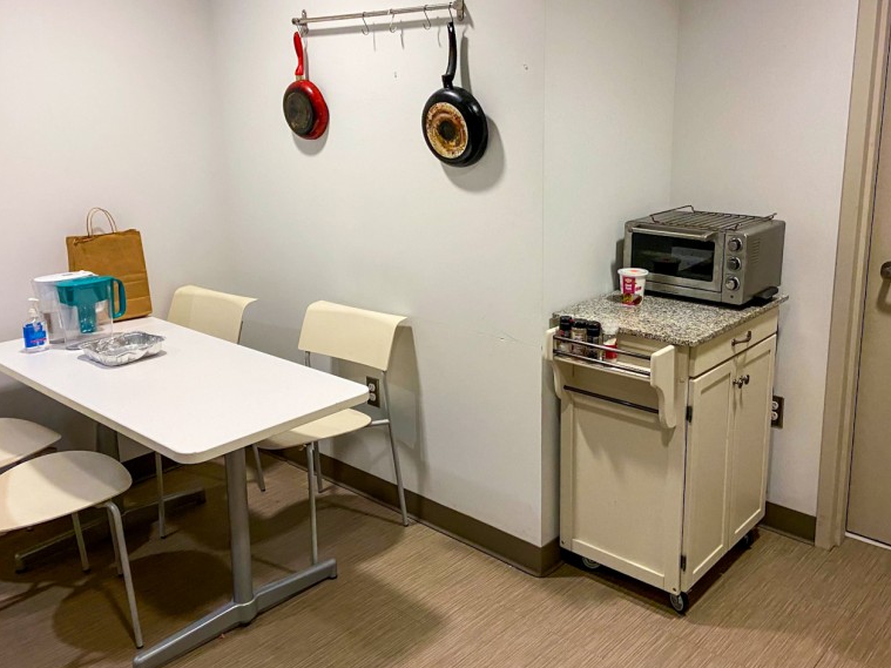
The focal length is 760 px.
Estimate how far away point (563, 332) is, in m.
2.273
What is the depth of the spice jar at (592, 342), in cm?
220.1
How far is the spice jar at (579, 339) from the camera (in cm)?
222.9
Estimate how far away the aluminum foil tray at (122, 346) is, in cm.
252.1
